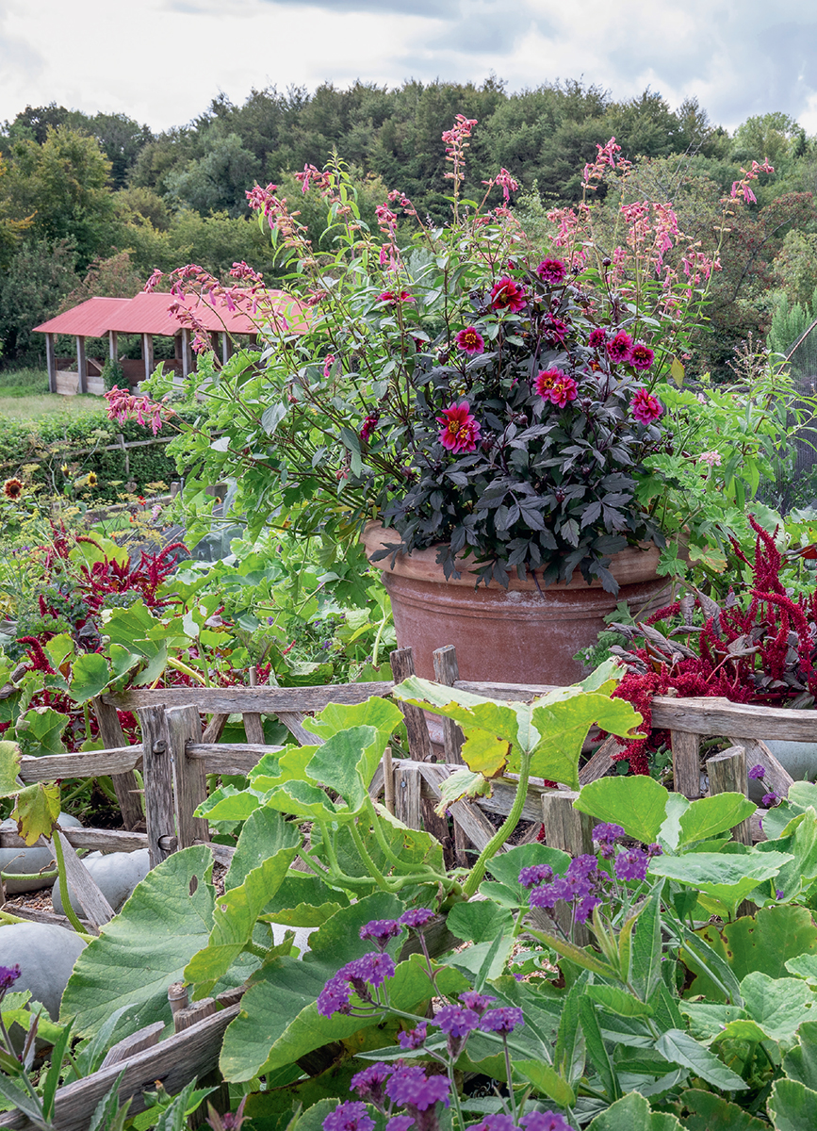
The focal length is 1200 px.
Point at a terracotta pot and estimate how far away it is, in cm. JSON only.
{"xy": [508, 613], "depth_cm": 310.2}
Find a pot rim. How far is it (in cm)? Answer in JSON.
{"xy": [432, 570], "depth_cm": 315.4}
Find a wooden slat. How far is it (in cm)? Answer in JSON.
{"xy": [249, 697], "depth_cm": 295.5}
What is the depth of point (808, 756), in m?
2.693
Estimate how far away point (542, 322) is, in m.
3.150
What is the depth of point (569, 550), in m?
3.061
